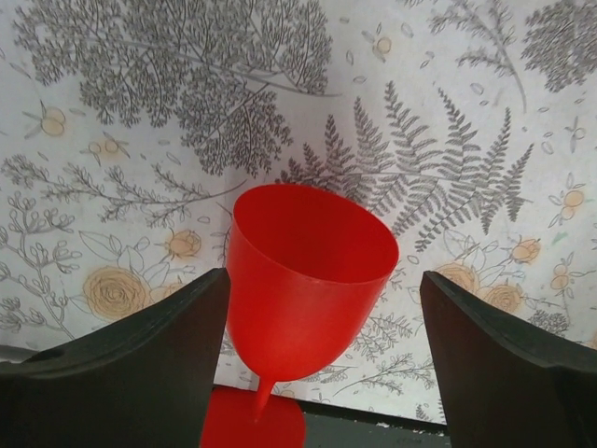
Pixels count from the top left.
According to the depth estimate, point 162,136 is 22.6 cm from the camera.
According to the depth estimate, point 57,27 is 20.8 cm from the camera.
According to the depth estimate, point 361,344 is 27.7 cm from the camera.
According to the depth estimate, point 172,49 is 21.1 cm from the camera.
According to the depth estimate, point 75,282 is 25.7 cm from the camera.
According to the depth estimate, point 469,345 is 9.5 cm from the camera.
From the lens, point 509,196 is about 24.0 cm away.
